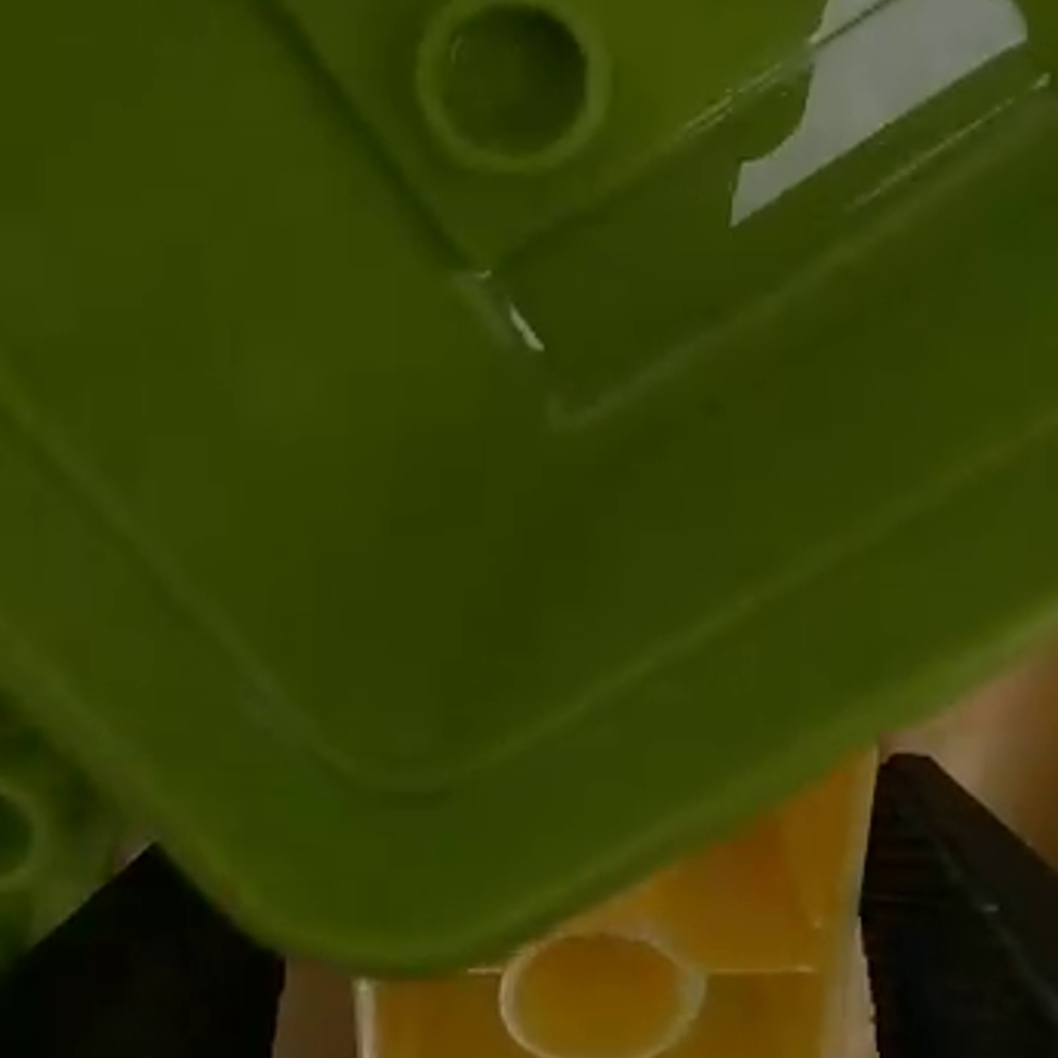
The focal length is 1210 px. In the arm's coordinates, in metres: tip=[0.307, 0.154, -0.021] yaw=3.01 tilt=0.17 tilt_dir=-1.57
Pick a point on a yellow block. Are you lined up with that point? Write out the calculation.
Yellow block: at (598, 1004)
Where the gripper would land: (567, 835)
Gap right in the image ≈ 0.002 m
Gap up in the image ≈ -0.003 m
Image right, in the arm's axes = (cos(yaw), sin(yaw)) = (cos(3.01), sin(3.01)) = (-0.991, 0.131)
Image up, in the arm's axes = (-sin(yaw), cos(yaw)) = (-0.131, -0.991)
Move = gap right · image right + gap up · image up = 0.002 · (-0.991, 0.131) + (-0.003) · (-0.131, -0.991) = (-0.002, 0.003) m
New position = tip + move = (0.307, 0.154) + (-0.002, 0.003) = (0.305, 0.157) m
Distance to move = √((-0.002)² + 0.003²) = 0.004 m
Lined up (within 0.02 m)? 0.004 < 0.02, so yes
